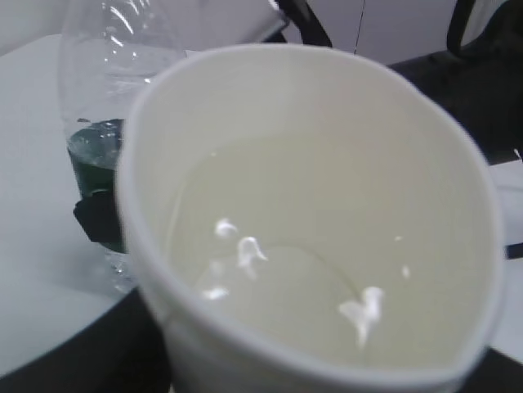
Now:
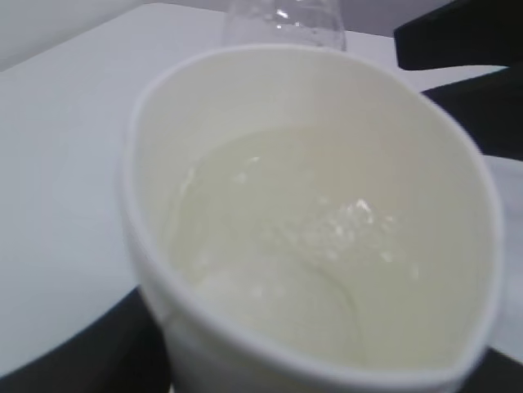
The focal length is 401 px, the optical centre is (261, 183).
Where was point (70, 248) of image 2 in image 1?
out of view
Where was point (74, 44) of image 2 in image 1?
out of view
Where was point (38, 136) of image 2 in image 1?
out of view
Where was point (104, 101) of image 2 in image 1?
out of view
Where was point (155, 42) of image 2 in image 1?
[44, 75]
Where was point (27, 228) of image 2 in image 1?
out of view
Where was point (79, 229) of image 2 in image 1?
out of view
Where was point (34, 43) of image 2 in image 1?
out of view
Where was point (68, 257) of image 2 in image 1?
out of view
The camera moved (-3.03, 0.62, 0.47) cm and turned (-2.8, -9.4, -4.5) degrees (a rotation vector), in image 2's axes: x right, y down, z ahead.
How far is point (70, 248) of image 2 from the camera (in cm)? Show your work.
Same point in image 1: out of view, so can't triangulate
Depth by eye ≈ 22.7 cm
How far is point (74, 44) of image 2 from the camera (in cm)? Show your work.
Same point in image 1: out of view, so can't triangulate
Depth by eye ≈ 45.2 cm
